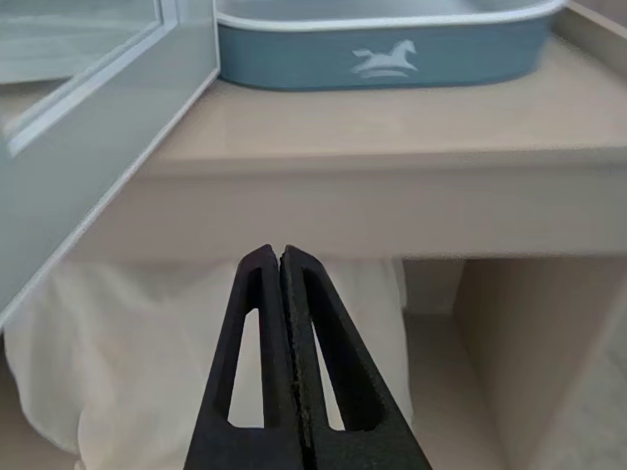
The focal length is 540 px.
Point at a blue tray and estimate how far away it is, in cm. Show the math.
Position in the image: (390, 42)
Edge pixels: (219, 41), (545, 41)
Size in the image = 545 - 219 = 326 px
True size: about 29.8 cm
Depth = focal length * true size / size in the image = 540 * 29.8 / 326 = 49.4 cm
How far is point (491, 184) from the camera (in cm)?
41.5
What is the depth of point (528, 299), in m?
0.67
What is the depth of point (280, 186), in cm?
42.3
